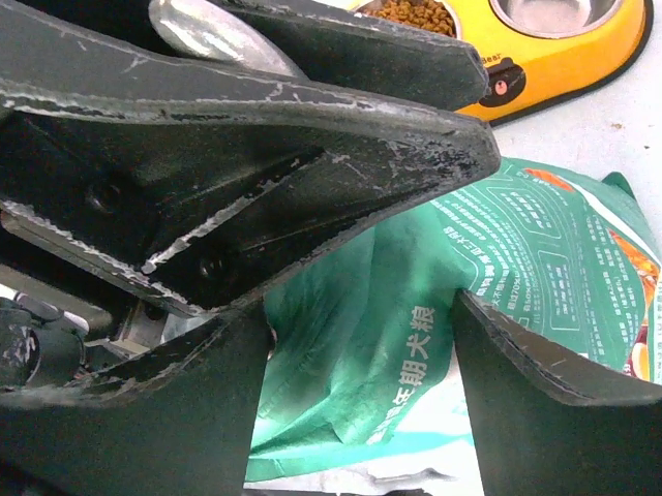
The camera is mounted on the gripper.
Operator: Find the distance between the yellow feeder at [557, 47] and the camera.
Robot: 0.430 meters or so.
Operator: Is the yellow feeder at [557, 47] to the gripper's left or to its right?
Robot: Confirmed: right.
